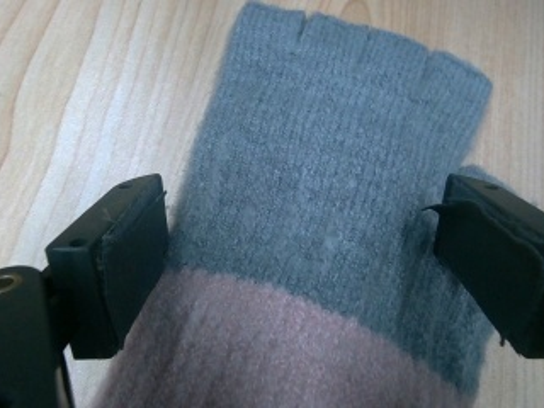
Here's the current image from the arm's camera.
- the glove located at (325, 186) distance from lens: 4.3 inches
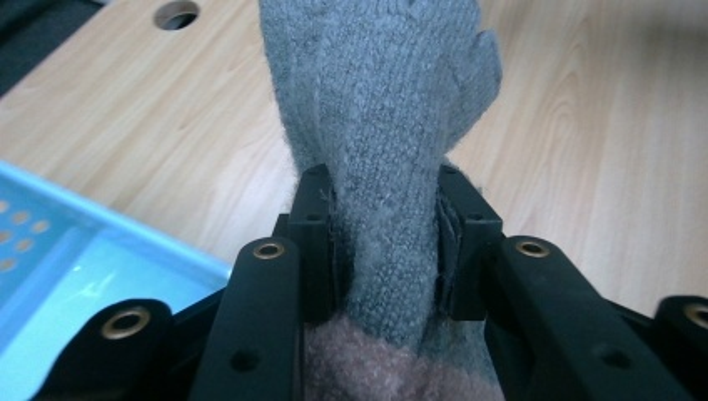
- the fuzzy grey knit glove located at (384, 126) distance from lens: 3.5 inches
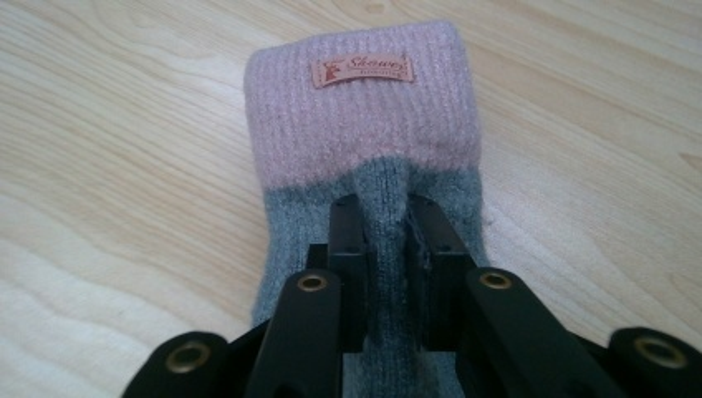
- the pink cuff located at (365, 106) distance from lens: 3.7 inches
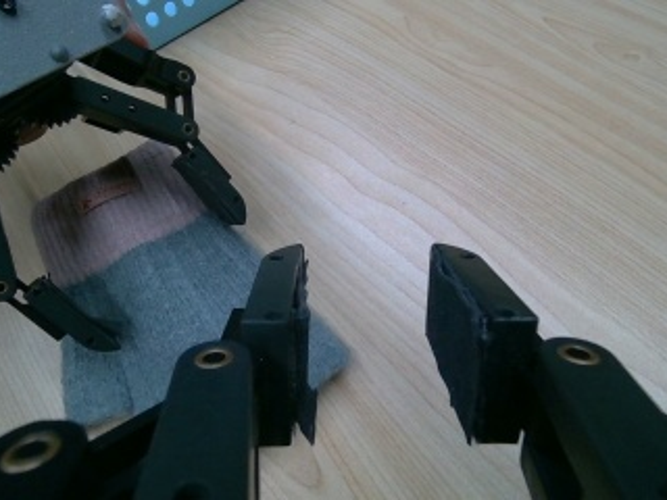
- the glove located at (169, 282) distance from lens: 8.6 inches
